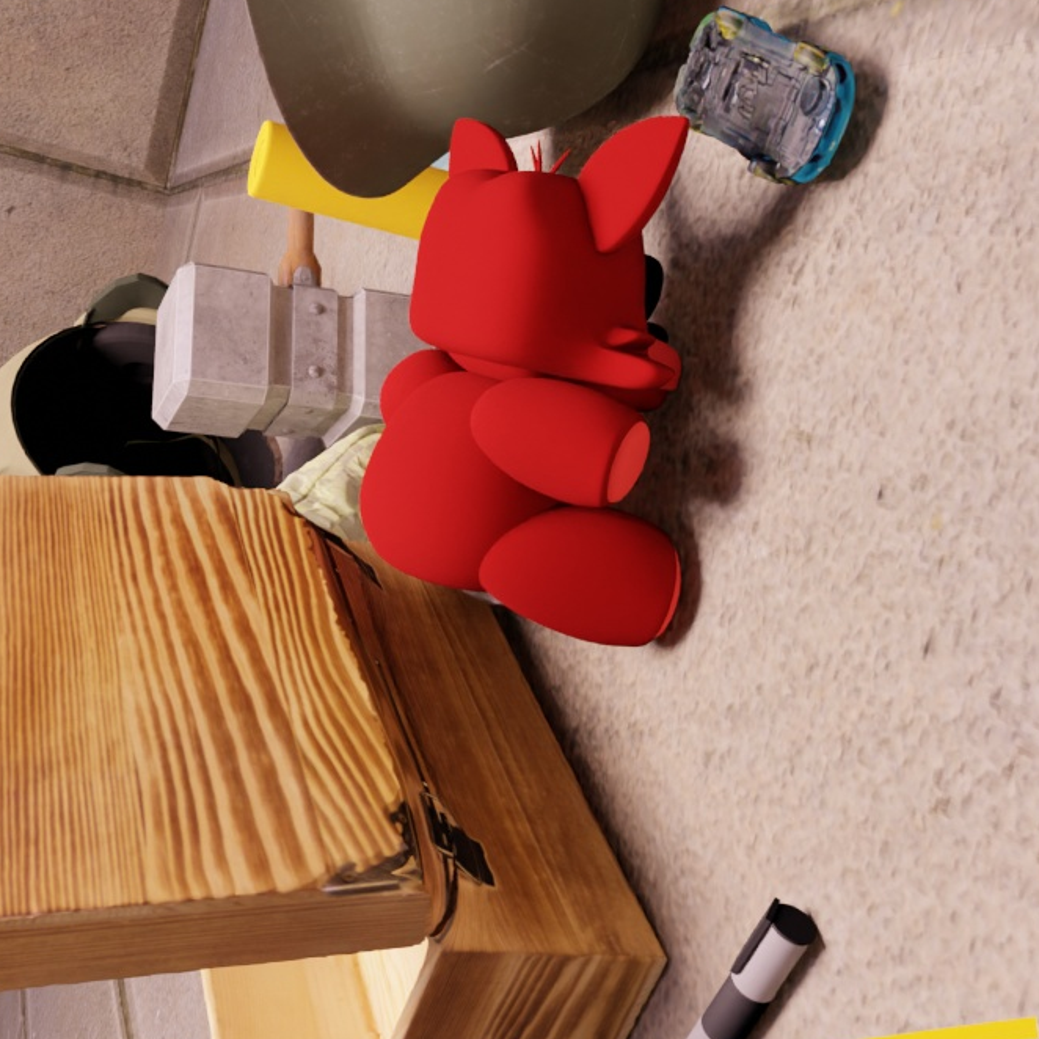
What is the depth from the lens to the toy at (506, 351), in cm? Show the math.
Edges: (639, 120), (633, 646)
Physical size parallel to the image plane ≈ 21.1 cm
Size in pixels = √((639 - 633)² + (646 - 120)²) = 526 px
Focal length ≈ 1440 px
Distance = focal length · physical size / size in pixels = 1440 · 21.1 / 526 = 57.8 cm
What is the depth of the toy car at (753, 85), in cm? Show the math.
Edges: (684, 63), (844, 136)
Physical size parallel to the image plane ≈ 6.5 cm
Size in pixels = √((844 - 684)² + (136 - 63)²) = 176 px
Distance = focal length · physical size / size in pixels = 1440 · 6.5 / 176 = 53.2 cm
